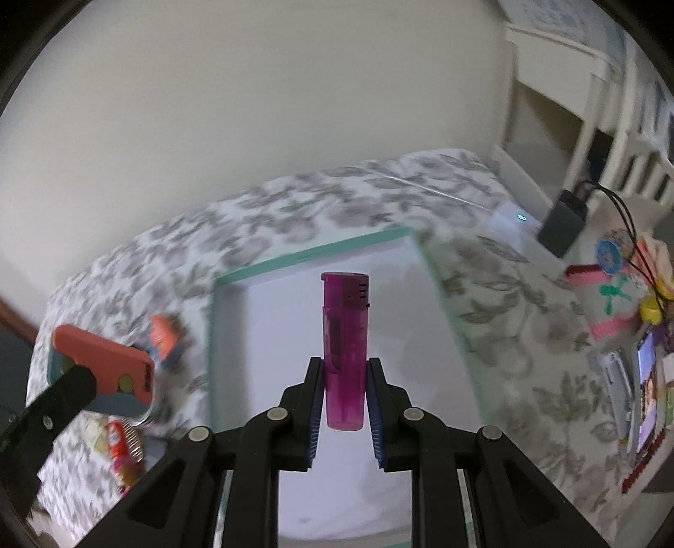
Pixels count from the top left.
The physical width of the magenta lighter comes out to 19 mm.
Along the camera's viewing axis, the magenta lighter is 112 mm out.
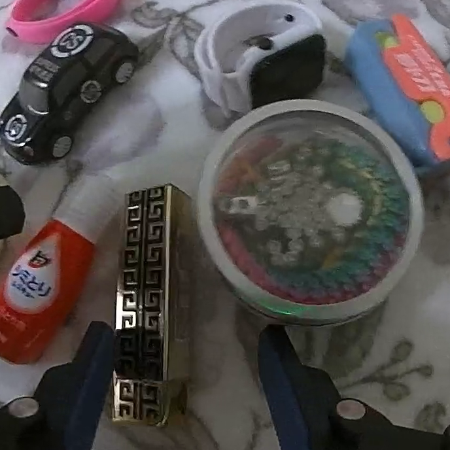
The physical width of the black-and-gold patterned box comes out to 25 mm.
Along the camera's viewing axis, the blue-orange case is 129 mm out.
